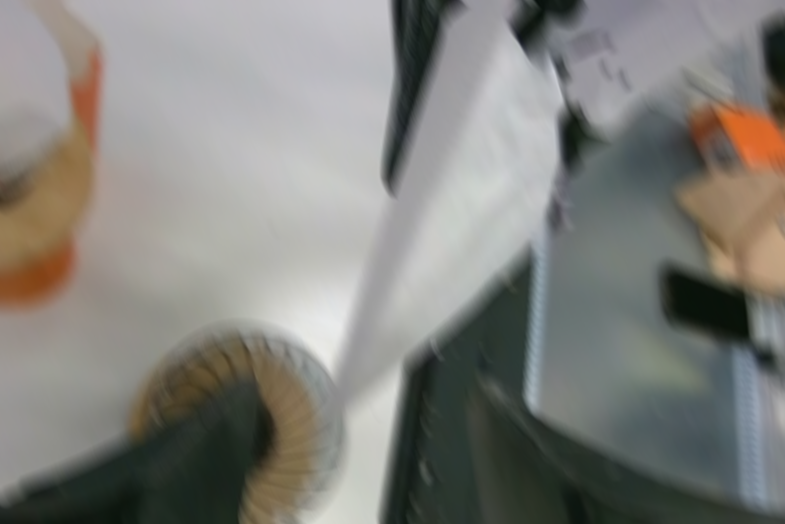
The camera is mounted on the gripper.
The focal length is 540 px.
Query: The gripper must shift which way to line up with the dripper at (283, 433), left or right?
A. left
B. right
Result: A
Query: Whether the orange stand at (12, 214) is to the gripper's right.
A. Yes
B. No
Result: B
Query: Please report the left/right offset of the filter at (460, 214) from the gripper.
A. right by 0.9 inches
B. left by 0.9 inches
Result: A
